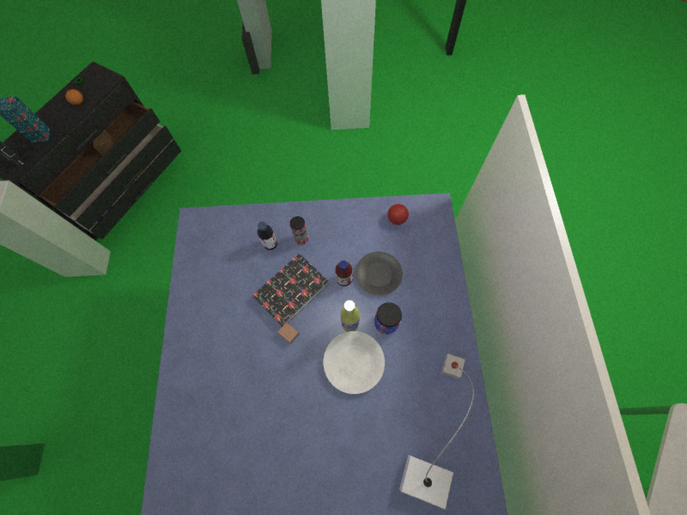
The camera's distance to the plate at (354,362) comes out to 1.30m.
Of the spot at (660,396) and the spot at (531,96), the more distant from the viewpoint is the spot at (531,96).
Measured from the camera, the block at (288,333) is 1.32m away.
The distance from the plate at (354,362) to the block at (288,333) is 0.24m.
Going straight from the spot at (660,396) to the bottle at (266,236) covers 1.92m.
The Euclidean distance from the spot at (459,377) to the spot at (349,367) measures 0.35m.
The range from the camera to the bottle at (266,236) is 1.37m.
